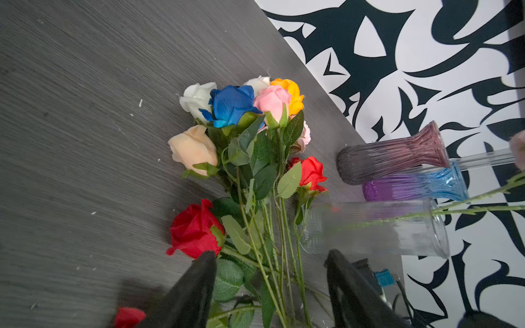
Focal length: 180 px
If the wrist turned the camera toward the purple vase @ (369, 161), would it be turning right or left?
right
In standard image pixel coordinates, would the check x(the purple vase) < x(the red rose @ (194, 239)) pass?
no
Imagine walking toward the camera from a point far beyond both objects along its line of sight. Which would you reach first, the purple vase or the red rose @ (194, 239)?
the purple vase
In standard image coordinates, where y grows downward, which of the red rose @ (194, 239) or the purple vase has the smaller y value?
the purple vase
